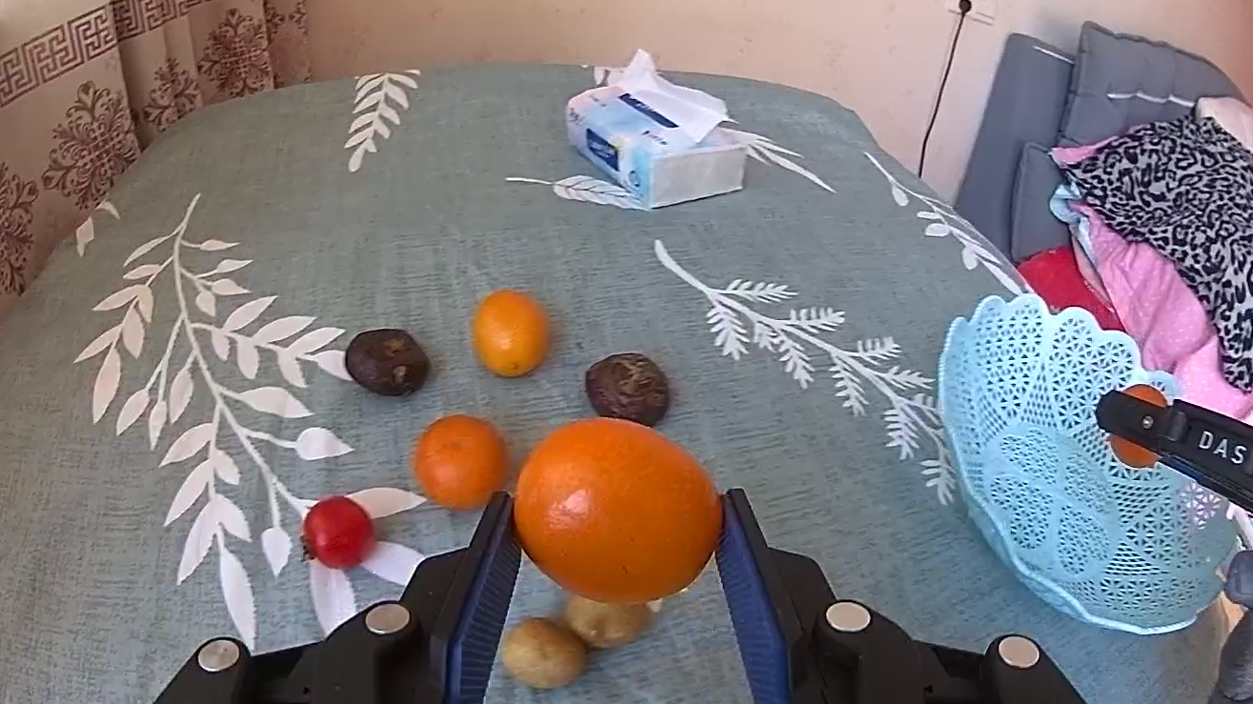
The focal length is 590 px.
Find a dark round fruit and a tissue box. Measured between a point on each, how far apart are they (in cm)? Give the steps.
Dark round fruit: pixel (625, 387), depth ≈ 26.9 cm
Tissue box: pixel (625, 138), depth ≈ 40.6 cm
Gap across the image ≈ 17.2 cm
Depth gap = 40.6 − 26.9 = 13.7 cm
Straight-line distance = √(gap across the image² + depth gap²) = √(17.2² + 13.7²) = 22.0 cm
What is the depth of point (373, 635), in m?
0.07
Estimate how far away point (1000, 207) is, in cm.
134.6
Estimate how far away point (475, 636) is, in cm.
7.8
